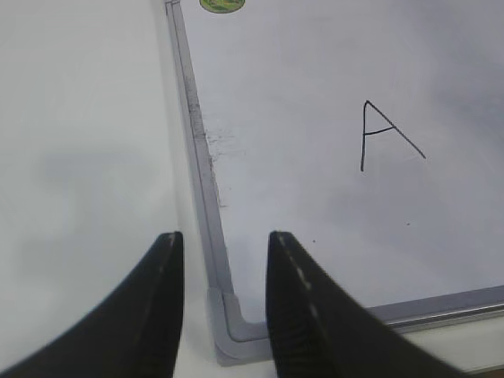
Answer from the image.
Q1. What lateral offset do the fingertips have to make up to be aligned with the white board near <407, 229>? In centimeters, please.
A1. 14.3 cm right

Q2. Report the distance the white board near <407, 229> lies ahead of the fingertips along the gripper's heading. In centimeters, please.
A2. 19.9 cm

